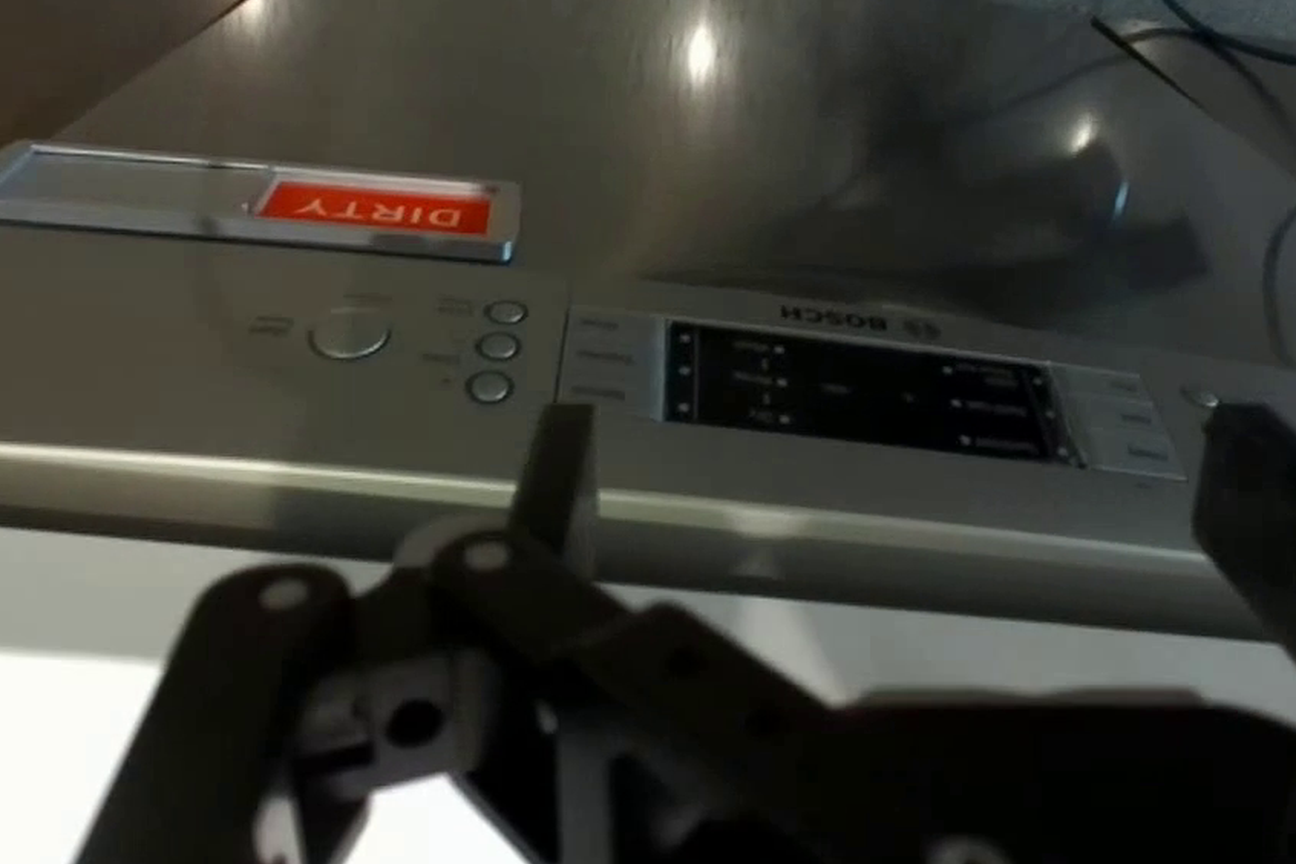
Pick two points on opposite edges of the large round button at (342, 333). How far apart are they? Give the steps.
Physical size: about 2.2 cm
Edges: (310, 333), (389, 333)
Size in the image = 389 - 310 = 79 px
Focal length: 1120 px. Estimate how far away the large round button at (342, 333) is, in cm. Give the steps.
Depth = focal length * physical size / size in the image = 1120 * 2.2 / 79 = 31.2 cm
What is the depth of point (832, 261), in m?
0.42
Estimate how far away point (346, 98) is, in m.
0.50
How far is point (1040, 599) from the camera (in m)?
0.30
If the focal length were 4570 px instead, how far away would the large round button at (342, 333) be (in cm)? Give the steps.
Depth = focal length * physical size / size in the image = 4570 * 2.2 / 79 = 127.3 cm
